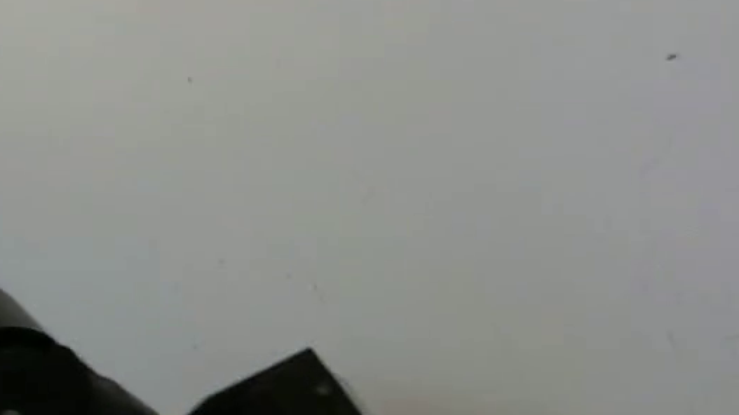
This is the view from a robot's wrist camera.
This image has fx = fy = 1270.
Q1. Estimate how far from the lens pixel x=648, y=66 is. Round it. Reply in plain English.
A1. From the lens, pixel x=648, y=66 is about 57 cm away.

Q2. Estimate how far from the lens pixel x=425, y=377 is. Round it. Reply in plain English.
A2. From the lens, pixel x=425, y=377 is about 73 cm away.

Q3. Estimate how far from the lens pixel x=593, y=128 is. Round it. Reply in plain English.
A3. From the lens, pixel x=593, y=128 is about 60 cm away.

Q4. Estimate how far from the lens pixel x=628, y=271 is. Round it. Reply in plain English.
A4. From the lens, pixel x=628, y=271 is about 63 cm away.

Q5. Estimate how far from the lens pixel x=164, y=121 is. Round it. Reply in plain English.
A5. From the lens, pixel x=164, y=121 is about 72 cm away.

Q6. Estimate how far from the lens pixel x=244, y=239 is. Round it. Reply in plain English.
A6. From the lens, pixel x=244, y=239 is about 74 cm away.

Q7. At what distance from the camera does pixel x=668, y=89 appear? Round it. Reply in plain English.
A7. In camera coordinates, pixel x=668, y=89 has a depth of 57 cm.

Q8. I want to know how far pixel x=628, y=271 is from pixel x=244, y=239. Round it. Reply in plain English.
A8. As the crow flies, pixel x=628, y=271 to pixel x=244, y=239 is 23 cm.

